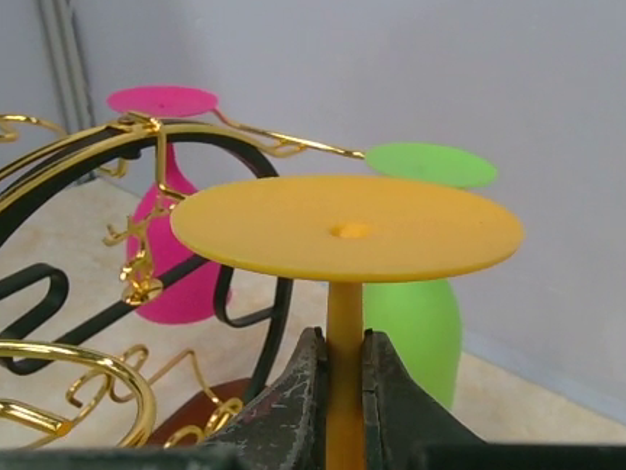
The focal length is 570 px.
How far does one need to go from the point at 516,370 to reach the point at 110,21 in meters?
0.677

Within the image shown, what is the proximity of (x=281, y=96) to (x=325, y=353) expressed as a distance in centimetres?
55.4

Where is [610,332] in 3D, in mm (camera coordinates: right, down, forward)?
(271, 89, 489)

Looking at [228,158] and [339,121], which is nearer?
[339,121]

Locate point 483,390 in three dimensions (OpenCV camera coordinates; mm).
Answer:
(161, 147, 518)

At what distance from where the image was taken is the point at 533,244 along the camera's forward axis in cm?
51.2

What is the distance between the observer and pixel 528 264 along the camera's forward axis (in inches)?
20.58

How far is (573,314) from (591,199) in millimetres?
114

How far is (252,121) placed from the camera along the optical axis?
2.274 ft

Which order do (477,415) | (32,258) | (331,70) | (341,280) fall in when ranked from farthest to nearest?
(32,258) > (331,70) > (477,415) > (341,280)

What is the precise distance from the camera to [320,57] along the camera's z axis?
0.596 m

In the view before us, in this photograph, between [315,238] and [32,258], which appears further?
[32,258]

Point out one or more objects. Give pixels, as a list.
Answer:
- orange wine glass (345, 227)

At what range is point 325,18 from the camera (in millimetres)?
575

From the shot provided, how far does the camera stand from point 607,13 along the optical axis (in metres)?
0.410

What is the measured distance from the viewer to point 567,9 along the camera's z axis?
0.427m

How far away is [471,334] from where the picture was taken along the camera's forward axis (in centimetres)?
58.1

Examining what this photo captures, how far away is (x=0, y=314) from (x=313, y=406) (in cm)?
60.9
